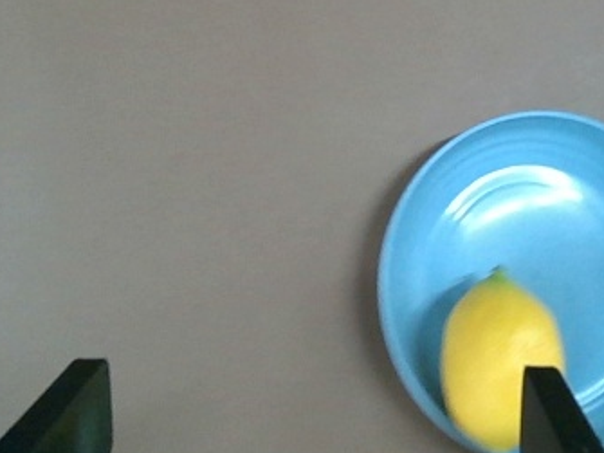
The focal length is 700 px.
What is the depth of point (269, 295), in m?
0.39
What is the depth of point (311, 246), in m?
0.40
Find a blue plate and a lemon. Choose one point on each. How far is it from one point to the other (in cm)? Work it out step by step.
Blue plate: pixel (554, 197), depth ≈ 42.5 cm
Lemon: pixel (502, 332), depth ≈ 35.7 cm
Gap in the image plane ≈ 7.8 cm
Depth gap = 42.5 − 35.7 = 6.8 cm
Total distance = √(gap in the image plane² + depth gap²) = √(7.8² + 6.8²) = 10.3 cm
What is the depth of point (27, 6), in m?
0.40
